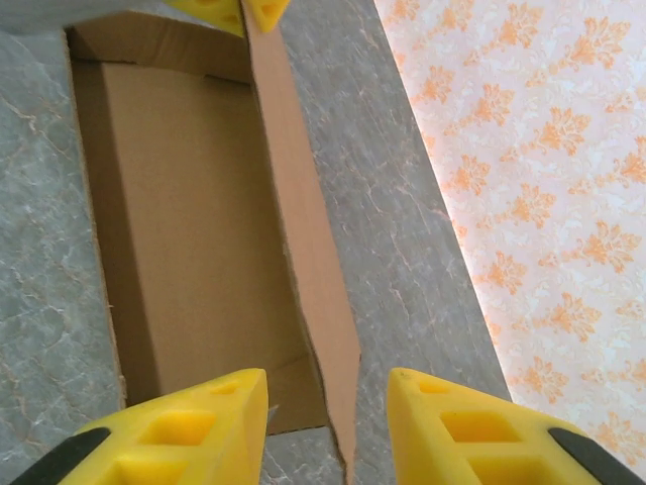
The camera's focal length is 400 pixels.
Input: Determine how far the end effector tips are from the cardboard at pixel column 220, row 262.
Output: It measures 241 mm.
